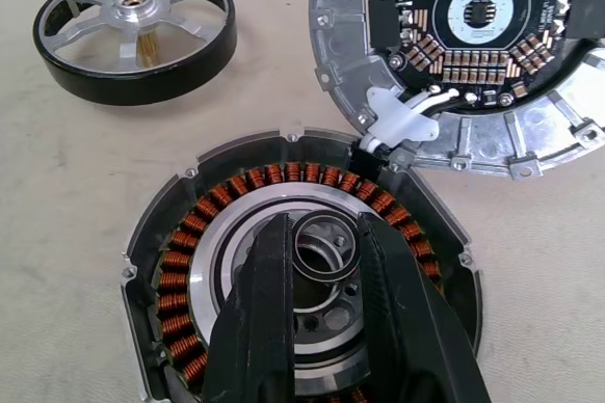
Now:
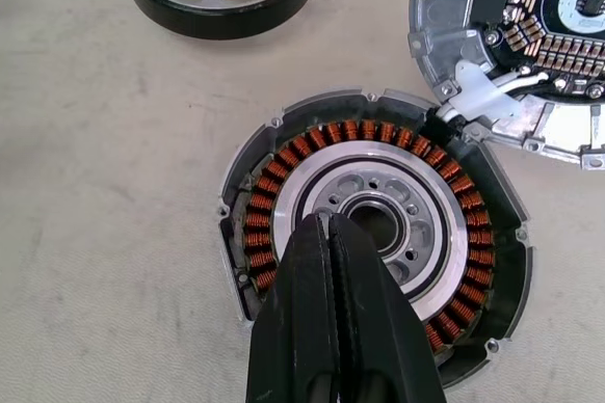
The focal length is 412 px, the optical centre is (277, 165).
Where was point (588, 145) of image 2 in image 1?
[514, 155]
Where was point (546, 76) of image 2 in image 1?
[456, 92]
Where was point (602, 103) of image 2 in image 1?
[514, 109]
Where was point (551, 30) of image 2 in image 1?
[448, 46]
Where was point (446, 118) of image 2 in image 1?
[370, 149]
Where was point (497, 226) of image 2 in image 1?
[441, 257]
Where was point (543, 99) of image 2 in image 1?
[458, 114]
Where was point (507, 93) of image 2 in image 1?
[423, 114]
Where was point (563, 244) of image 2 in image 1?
[523, 272]
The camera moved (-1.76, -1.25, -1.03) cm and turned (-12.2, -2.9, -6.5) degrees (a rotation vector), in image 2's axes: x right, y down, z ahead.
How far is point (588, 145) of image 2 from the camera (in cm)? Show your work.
In image 1: (514, 155)
Lens distortion: small
Without the rotation = (514, 155) rotated by (12.2, 2.9, 6.5) degrees = (553, 94)
Parallax in y = 94 - 145 = -51 px
Pixels from centre = 94 - 165 = -71 px
Depth = (focal length * move down - pixels from centre * move ahead) / parallax = (412 * (-1.25) - (-71) * (-1.03)) / (-51) = (-515 - 73.13) / (-51) = -588.13 / (-51) = 11.5 cm
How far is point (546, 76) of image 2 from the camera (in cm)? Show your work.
In image 1: (456, 92)
Lens distortion: small
Without the rotation = (456, 92) rotated by (12.2, 2.9, 6.5) degrees = (506, 18)
Parallax in y = 18 - 76 = -58 px
Pixels from centre = 18 - 165 = -147 px
Depth = (focal length * move down - pixels from centre * move ahead) / parallax = (412 * (-1.25) - (-147) * (-1.03)) / (-58) = (-515 - 151.41) / (-58) = -666.41 / (-58) = 11.5 cm
